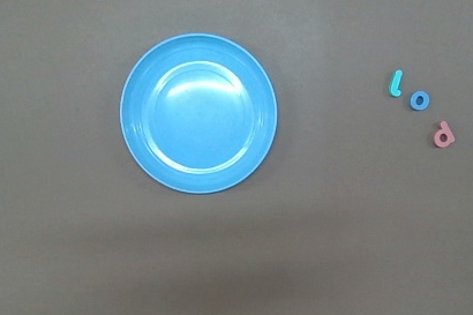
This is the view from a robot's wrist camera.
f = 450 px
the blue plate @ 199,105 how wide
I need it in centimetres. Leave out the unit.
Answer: 19.7
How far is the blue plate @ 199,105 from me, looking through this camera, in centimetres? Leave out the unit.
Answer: 58.1
